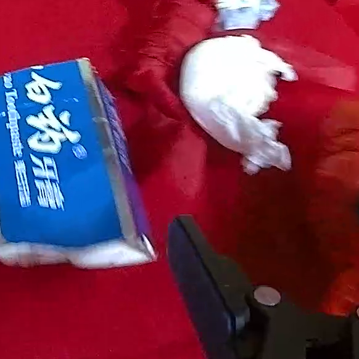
Query: Nearer to camera: the blue tissue pack located at (57,163), or the pale blue wad located at (244,0)?
Result: The blue tissue pack
Query: Need depth of the white paper wad located at (235,89) from the camera.
Result: 19.0 cm
Query: Of the surface at (185,348) and the surface at (273,306), which is a longer way from the camera?
Result: The surface at (185,348)
Query: Compute the norm of the vector from the blue tissue pack located at (57,163) to the white paper wad located at (235,89).
Result: 9.9 cm
Query: In this picture, how far from the camera is the surface at (10,91)?
Result: 14.8 cm
Query: What's the depth of the surface at (75,34) in this frame?
Result: 21.8 cm
